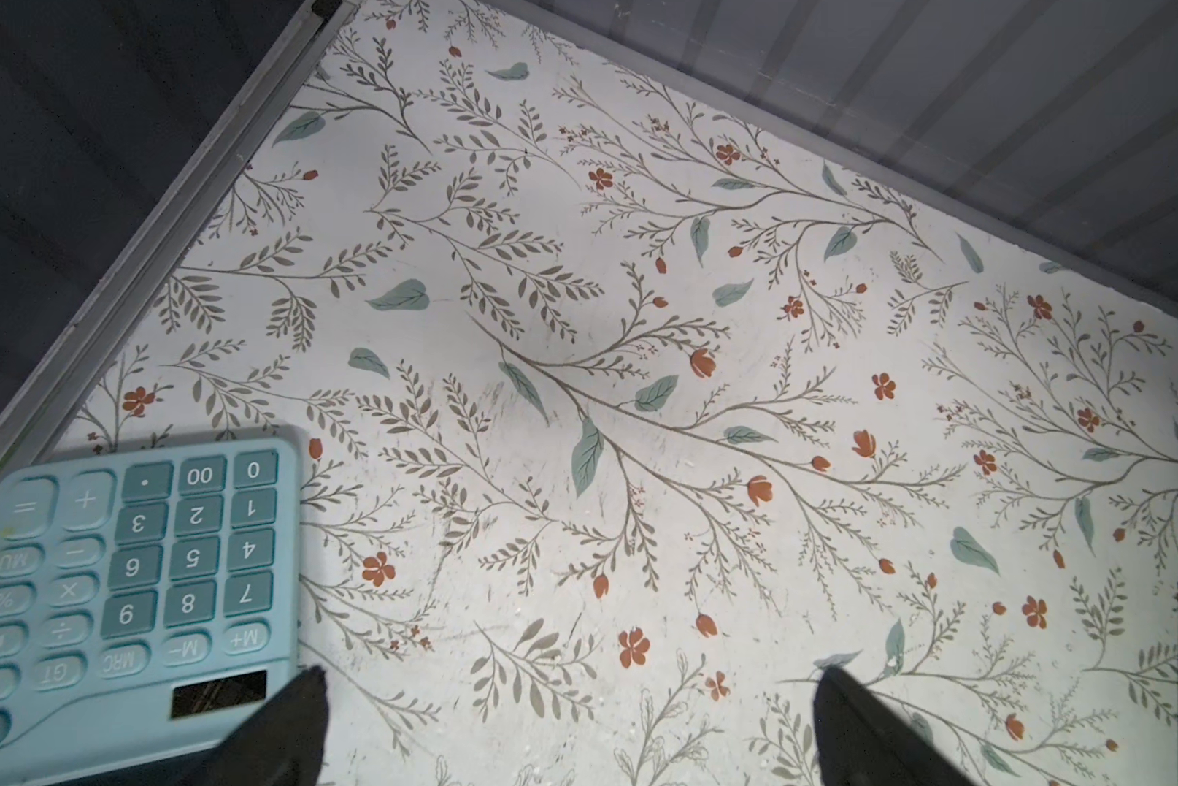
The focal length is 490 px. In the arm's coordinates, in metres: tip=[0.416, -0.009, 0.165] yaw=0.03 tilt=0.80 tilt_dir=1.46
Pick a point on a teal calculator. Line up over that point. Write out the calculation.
Teal calculator: at (122, 646)
Where the gripper would land: (517, 640)
Error right in the image ≈ -0.153 m
Error up in the image ≈ 0.003 m
Image right, in the arm's axes = (cos(yaw), sin(yaw)) = (cos(0.03), sin(0.03)) = (1.000, 0.030)
Image up, in the arm's axes = (-sin(yaw), cos(yaw)) = (-0.030, 1.000)
Move = error right · image right + error up · image up = -0.153 · (1.000, 0.030) + 0.003 · (-0.030, 1.000) = (-0.153, -0.002) m
Target = tip + move = (0.416, -0.009) + (-0.153, -0.002) = (0.263, -0.011) m
Distance to move = √((-0.153)² + (-0.002)²) = 0.153 m
Lined up already (within 0.02 m)? 0.153 ≥ 0.02, so no
